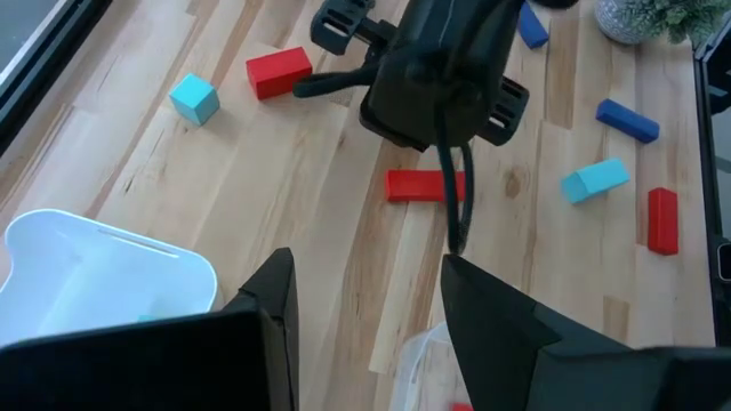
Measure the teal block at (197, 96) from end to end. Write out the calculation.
Physical size ≈ 4.0 cm
Edge pixels: (180, 114), (209, 85)
Apparent size = sqrt((209 - 180)^2 + (114 - 85)^2) = 41 px
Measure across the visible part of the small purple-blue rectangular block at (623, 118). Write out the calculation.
Physical size ≈ 8.2 cm
Edge pixels: (598, 106), (658, 136)
Apparent size = sqrt((658 - 598)^2 + (136 - 106)^2) = 67 px
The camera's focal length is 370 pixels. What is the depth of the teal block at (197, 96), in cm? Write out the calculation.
Distance = focal length * physical size / apparent size = 370 * 4.0 / 41 = 36.1 cm
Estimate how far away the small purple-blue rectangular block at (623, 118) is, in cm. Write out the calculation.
Distance = focal length * physical size / apparent size = 370 * 8.2 / 67 = 45.3 cm
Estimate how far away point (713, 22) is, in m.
0.429
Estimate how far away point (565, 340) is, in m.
0.060
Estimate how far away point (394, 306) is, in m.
0.342
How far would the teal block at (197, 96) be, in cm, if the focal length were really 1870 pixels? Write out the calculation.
Distance = focal length * physical size / apparent size = 1870 * 4.0 / 41 = 182.4 cm
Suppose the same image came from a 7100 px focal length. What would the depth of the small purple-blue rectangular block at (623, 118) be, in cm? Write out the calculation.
Distance = focal length * physical size / apparent size = 7100 * 8.2 / 67 = 869.0 cm
